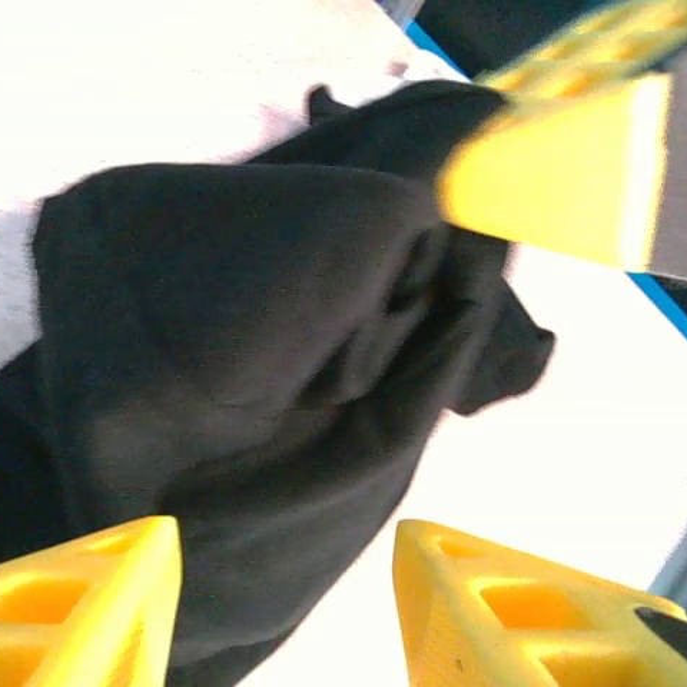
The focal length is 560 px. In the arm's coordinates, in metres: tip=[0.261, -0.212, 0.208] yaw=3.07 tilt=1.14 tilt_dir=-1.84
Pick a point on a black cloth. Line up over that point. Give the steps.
Black cloth: pixel (266, 325)
Spot straight below the gripper: (109, 666)
Error right in the image ≈ -0.007 m, ignoring height (the point only appears right of the landing spot because of the viewpoint)
Error up in the image ≈ 0.040 m
Image right, in the arm's axes = (cos(yaw), sin(yaw)) = (cos(3.07), sin(3.07)) = (-0.997, 0.072)
Image up, in the arm's axes = (-sin(yaw), cos(yaw)) = (-0.072, -0.997)
Move = error right × image right + error up × image up = -0.007 × (-0.997, 0.072) + 0.040 × (-0.072, -0.997) = (0.004, -0.040) m
Target = tip + move = (0.261, -0.212) + (0.004, -0.040) = (0.265, -0.252) m
Distance to move = √(0.004² + (-0.040)²) = 0.040 m
Lined up already (within 0.02 m)? 0.040 ≥ 0.02, so no
